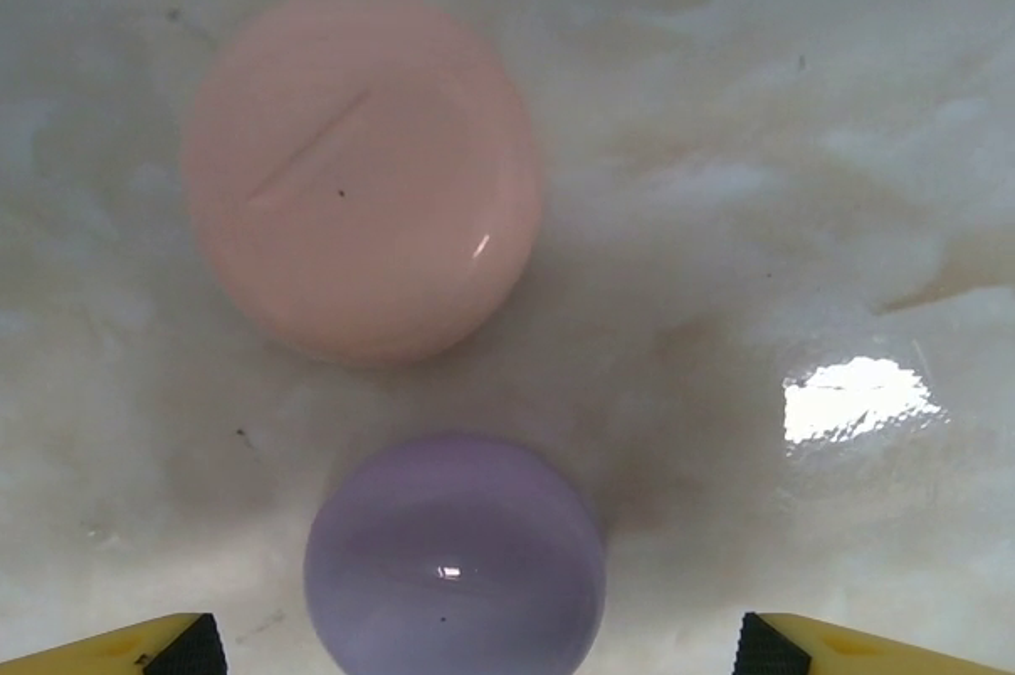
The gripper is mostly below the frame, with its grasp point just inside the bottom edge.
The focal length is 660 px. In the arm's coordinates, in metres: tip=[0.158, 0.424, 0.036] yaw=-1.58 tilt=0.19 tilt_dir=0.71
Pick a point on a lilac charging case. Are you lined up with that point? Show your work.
Lilac charging case: at (454, 575)
Spot straight below the gripper: (487, 616)
Error right in the picture ≈ -0.005 m
Error up in the picture ≈ 0.007 m
Picture right, in the arm's axes = (cos(yaw), sin(yaw)) = (cos(-1.58), sin(-1.58)) = (-0.009, -1.000)
Picture up, in the arm's axes = (-sin(yaw), cos(yaw)) = (1.000, -0.009)
Move = error right · picture right + error up · picture up = -0.005 · (-0.009, -1.000) + 0.007 · (1.000, -0.009) = (0.007, 0.005) m
Target = tip + move = (0.158, 0.424) + (0.007, 0.005) = (0.165, 0.429) m
Distance to move = √(0.007² + 0.005²) = 0.009 m
Lined up (within 0.02 m)? 0.009 < 0.02, so yes
